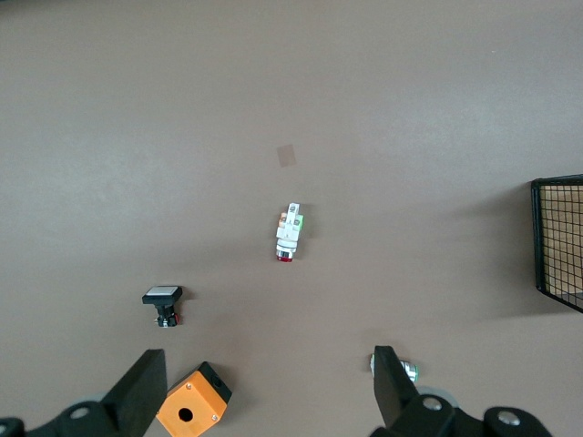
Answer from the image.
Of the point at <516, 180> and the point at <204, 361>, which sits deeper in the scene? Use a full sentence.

Of the point at <516, 180> and the point at <204, 361>, the camera is farther from the point at <204, 361>.

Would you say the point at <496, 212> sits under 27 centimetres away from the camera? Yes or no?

no

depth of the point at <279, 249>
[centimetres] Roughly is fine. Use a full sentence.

Relative to the camera, the point at <279, 249> sits at a depth of 50 centimetres.

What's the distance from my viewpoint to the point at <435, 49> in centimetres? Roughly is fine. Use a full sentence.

In camera coordinates, the point at <435, 49> has a depth of 48 centimetres.

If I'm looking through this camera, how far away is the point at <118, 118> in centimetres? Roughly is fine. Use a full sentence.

Looking through the camera, the point at <118, 118> is about 53 centimetres away.

